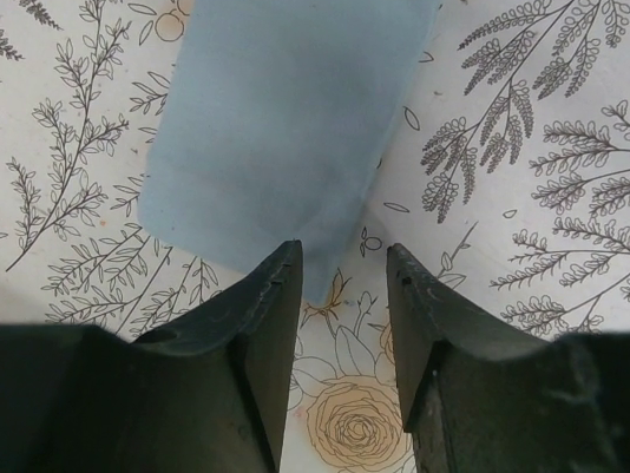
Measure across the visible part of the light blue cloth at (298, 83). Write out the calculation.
Actual size ≈ 7.2 cm
Endpoints: (183, 45), (393, 115)
Size in the image = √((393 − 183)² + (115 − 45)²) = 221 px
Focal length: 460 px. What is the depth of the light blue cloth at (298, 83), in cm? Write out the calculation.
Distance from the camera = focal length × actual size ÷ size in the image = 460 × 7.2 ÷ 221 = 15.0 cm
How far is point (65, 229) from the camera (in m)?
0.166
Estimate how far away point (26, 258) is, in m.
0.171
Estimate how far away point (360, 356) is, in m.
0.161
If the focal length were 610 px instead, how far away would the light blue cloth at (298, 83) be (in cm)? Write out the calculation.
Distance from the camera = focal length × actual size ÷ size in the image = 610 × 7.2 ÷ 221 = 19.9 cm
